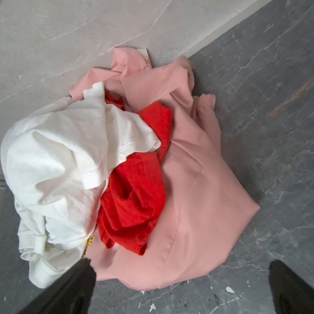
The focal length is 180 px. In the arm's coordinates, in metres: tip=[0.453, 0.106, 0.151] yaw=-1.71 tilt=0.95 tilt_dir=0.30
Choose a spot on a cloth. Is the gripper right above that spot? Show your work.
Cloth: pixel (133, 194)
Spot straight below the gripper: (242, 250)
Offset right in the image ~ -0.107 m
Offset up in the image ~ 0.060 m
Image right, in the arm's axes = (cos(yaw), sin(yaw)) = (cos(-1.71), sin(-1.71)) = (-0.139, -0.990)
Image up, in the arm's axes = (-sin(yaw), cos(yaw)) = (0.990, -0.139)
Move = offset right * image right + offset up * image up = -0.107 * (-0.139, -0.990) + 0.060 * (0.990, -0.139) = (0.074, 0.098) m
Goal = tip + move = (0.453, 0.106) + (0.074, 0.098) = (0.527, 0.204) m
Distance to move = sqrt(0.074**2 + 0.098**2) = 0.123 m
Lined up (within 0.02 m)? 0.123 >= 0.02, so no
